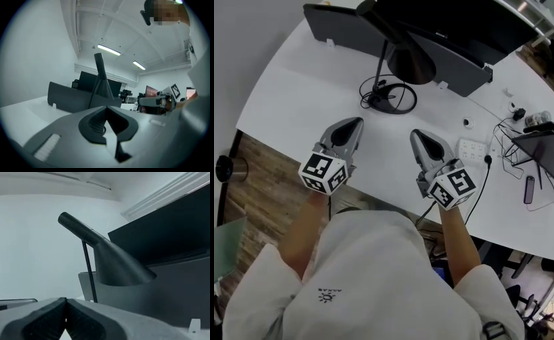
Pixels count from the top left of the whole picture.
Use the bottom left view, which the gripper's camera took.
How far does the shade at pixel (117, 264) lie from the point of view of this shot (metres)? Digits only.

0.246

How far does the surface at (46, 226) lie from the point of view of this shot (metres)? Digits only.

1.499

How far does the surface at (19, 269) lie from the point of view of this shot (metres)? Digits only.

1.107

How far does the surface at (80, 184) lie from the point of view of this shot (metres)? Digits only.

2.579

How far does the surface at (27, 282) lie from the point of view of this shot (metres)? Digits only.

1.164

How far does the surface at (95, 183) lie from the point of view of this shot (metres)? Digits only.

2.975

